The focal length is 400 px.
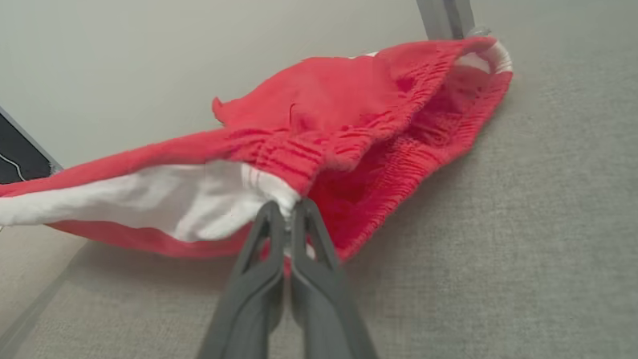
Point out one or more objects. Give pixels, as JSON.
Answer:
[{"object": "gathered waistband", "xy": [331, 148]}]

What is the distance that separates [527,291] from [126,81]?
81.8 centimetres

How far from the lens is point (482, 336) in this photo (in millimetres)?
138

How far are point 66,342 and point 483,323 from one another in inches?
9.21

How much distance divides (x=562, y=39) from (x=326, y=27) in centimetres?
42.2

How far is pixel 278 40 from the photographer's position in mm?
657

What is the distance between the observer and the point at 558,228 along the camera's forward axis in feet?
0.516

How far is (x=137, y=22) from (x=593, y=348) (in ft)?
2.505

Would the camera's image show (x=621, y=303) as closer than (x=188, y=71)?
Yes

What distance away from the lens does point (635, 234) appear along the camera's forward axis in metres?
0.144

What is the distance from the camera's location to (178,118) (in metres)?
0.811

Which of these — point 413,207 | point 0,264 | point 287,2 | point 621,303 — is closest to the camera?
point 621,303

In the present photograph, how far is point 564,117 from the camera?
0.203m

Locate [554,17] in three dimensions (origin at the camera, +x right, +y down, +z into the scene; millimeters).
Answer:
(167, -116, 293)

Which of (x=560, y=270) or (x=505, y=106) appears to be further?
(x=505, y=106)

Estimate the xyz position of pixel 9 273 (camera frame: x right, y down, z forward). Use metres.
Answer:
(-0.294, 0.090, 0.345)

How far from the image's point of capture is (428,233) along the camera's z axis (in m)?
0.178

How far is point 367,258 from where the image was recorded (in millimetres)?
181
